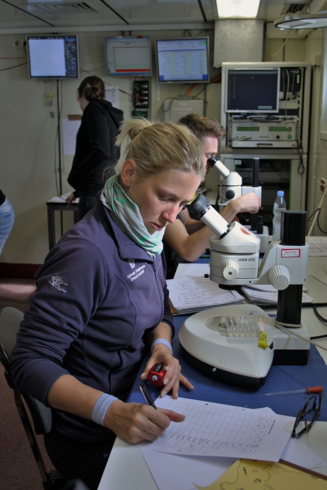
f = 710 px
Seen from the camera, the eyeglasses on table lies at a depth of 160 cm.
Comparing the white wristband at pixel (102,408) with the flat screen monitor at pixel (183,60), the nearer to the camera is the white wristband.
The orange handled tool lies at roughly 170 cm from the camera.
